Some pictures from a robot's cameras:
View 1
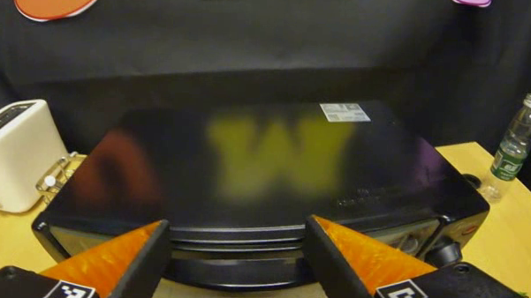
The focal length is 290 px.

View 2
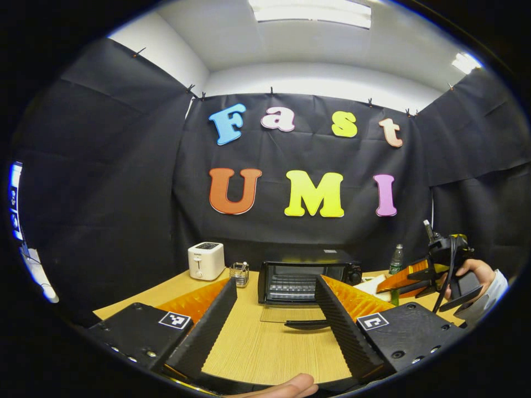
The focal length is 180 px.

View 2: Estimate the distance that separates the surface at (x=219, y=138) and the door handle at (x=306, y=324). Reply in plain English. About 1145 millimeters, straight-line.
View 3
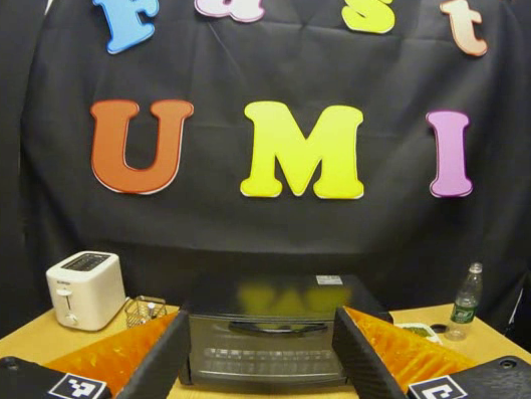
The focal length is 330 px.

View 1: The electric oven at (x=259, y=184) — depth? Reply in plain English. Close to 184 millimeters.
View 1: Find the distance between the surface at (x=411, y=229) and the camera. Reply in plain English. About 149 millimeters.
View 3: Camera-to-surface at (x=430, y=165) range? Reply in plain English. Approximately 799 millimeters.
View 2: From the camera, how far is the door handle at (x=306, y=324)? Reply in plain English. It's 316 millimeters away.
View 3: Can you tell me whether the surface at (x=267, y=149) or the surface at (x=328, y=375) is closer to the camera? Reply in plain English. That would be the surface at (x=328, y=375).
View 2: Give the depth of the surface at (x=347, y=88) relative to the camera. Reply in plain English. It's about 1179 millimeters away.
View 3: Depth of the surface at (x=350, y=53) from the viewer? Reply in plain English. About 815 millimeters.
